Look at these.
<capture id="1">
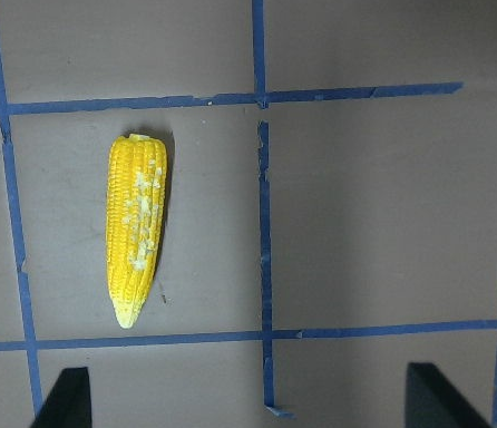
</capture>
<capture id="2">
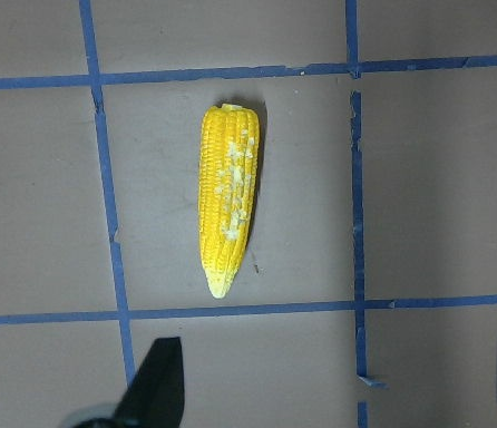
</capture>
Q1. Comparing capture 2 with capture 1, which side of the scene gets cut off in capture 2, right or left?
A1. right

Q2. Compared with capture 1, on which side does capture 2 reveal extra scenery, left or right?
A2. left

